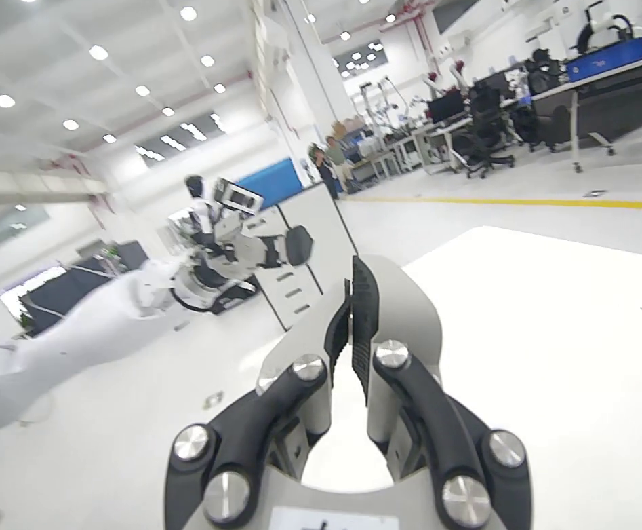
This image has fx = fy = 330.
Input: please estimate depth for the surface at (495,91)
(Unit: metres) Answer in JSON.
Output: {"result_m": 3.97}
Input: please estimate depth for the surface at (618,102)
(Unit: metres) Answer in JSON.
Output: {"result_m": 2.21}
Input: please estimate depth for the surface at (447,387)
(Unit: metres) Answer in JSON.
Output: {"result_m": 0.34}
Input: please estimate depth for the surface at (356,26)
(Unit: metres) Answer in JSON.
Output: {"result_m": 6.11}
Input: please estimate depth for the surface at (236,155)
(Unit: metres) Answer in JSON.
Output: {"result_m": 6.54}
